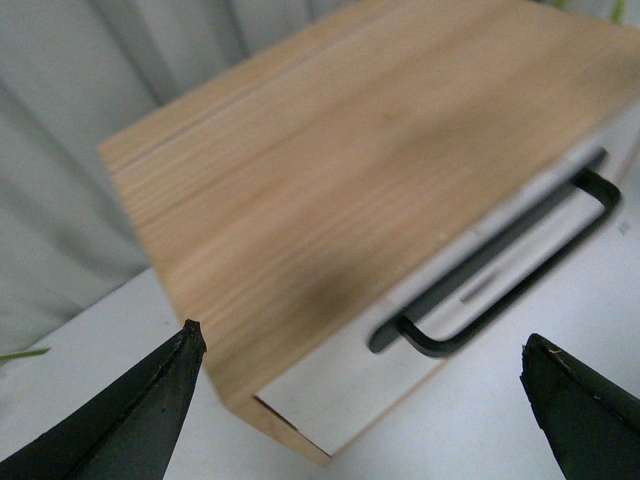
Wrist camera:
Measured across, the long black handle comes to 34mm.
